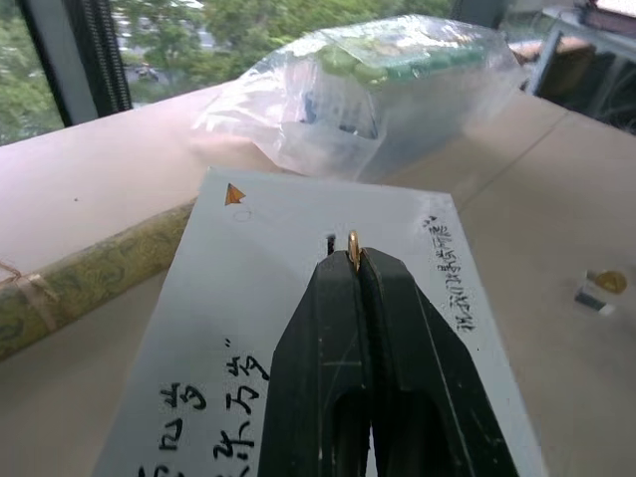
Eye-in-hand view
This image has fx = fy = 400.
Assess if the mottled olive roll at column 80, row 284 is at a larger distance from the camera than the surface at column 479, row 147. no
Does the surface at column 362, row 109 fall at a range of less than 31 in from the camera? yes
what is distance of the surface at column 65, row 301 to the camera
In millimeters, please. 251
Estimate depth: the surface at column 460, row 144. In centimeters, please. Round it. 52
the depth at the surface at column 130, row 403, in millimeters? 96
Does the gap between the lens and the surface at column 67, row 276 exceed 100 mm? yes
